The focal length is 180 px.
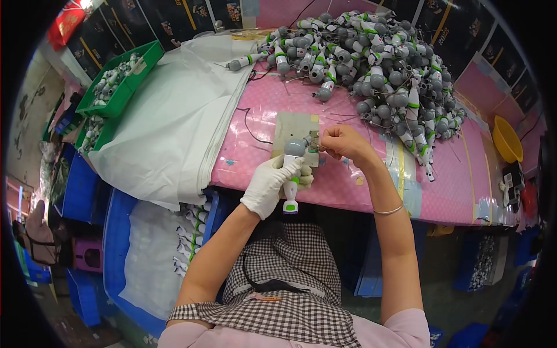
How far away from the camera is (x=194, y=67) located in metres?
0.491

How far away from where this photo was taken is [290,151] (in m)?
0.302

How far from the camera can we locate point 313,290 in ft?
1.259

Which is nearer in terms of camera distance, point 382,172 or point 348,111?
point 382,172

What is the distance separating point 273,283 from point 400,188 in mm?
390

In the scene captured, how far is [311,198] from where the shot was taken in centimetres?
37.7

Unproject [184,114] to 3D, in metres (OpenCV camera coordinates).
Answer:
(-0.276, -0.177, 0.442)

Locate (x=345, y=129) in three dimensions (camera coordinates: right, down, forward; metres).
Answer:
(0.120, -0.084, 0.305)

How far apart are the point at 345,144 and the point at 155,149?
1.615 ft

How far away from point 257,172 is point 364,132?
0.296m

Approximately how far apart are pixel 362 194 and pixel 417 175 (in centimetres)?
18.8

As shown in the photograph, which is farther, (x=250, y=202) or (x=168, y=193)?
(x=168, y=193)

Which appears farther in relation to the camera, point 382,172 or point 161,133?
point 161,133

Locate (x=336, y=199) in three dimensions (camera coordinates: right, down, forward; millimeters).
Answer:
(123, 52, 368)

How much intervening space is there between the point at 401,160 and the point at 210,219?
1.706 feet

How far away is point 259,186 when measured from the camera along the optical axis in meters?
0.283

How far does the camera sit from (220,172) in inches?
15.60

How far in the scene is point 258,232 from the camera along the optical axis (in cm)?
59.7

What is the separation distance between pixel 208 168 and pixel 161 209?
37.9cm

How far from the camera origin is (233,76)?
0.471m

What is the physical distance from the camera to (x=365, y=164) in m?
0.285
